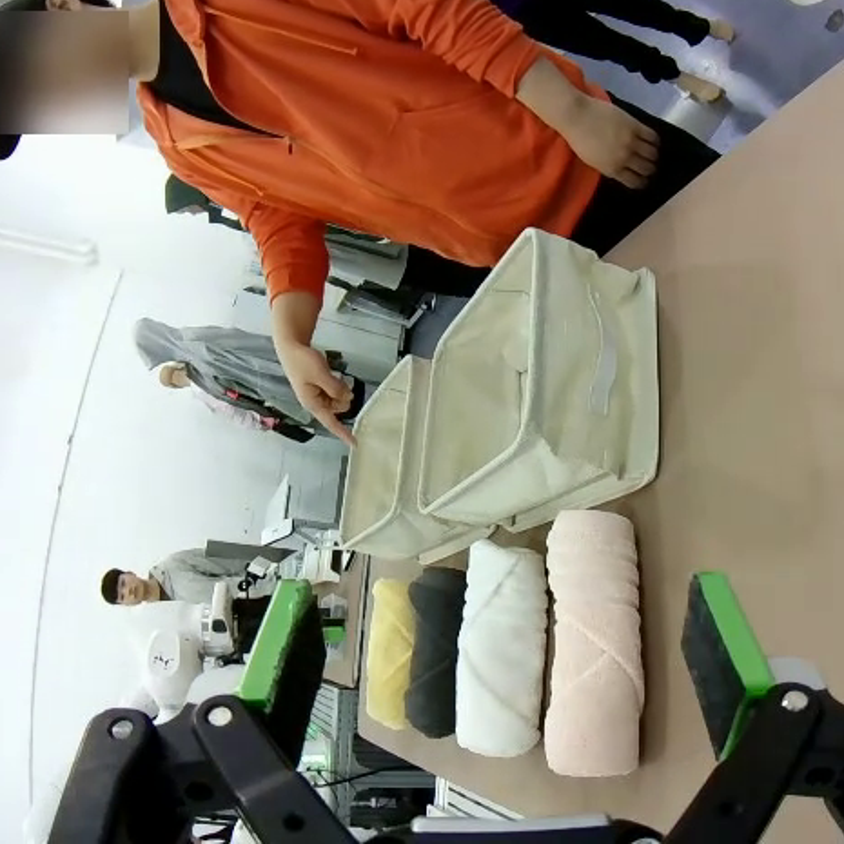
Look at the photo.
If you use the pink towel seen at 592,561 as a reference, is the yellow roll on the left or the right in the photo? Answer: left
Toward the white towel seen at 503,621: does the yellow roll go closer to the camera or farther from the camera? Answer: closer
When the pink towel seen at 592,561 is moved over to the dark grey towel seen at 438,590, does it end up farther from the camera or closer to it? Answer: farther
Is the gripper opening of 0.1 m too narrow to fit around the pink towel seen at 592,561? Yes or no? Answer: no
